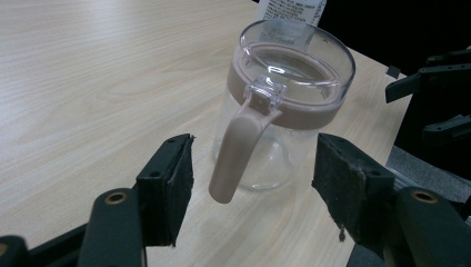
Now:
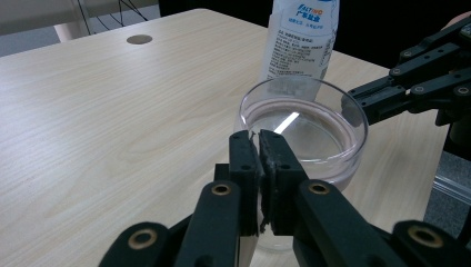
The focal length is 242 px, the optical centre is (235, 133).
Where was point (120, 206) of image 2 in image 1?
[101, 140]
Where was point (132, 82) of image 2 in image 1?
[113, 29]
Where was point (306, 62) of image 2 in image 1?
[297, 21]
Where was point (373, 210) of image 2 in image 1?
hidden
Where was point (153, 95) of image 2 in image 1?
[136, 44]
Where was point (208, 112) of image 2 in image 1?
[193, 67]
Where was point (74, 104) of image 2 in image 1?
[46, 40]
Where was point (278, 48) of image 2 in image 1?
[273, 3]
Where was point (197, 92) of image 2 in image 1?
[181, 48]
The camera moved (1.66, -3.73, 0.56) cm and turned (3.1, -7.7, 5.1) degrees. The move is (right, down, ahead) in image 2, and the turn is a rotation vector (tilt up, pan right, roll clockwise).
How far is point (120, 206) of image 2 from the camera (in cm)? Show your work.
Same point in image 1: (101, 140)
Lens distortion: small
With the camera's turn undone = (101, 140) rotated by (-3.1, 7.7, -5.1) degrees = (142, 162)
Disparity in y = 162 − 206 = -44 px
Pixels from centre = 162 − 133 = 29 px
Depth = (focal length × move down − pixels from centre × move ahead) ÷ disparity = (242 × (-3.73) − 29 × 0.56) ÷ (-44) = (-902.66 − 16.24) ÷ (-44) = -918.9 ÷ (-44) = 20.9 cm
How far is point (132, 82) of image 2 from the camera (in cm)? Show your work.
Same point in image 1: (113, 29)
Lens distortion: small
With the camera's turn undone = (113, 29) rotated by (-3.1, 7.7, -5.1) degrees = (146, 58)
Disparity in y = 58 − 82 = -24 px
Pixels from centre = 58 − 133 = -75 px
Depth = (focal length × move down − pixels from centre × move ahead) ÷ disparity = (242 × (-3.73) − (-75) × 0.56) ÷ (-24) = (-902.66 − (-42)) ÷ (-24) = -860.66 ÷ (-24) = 35.9 cm
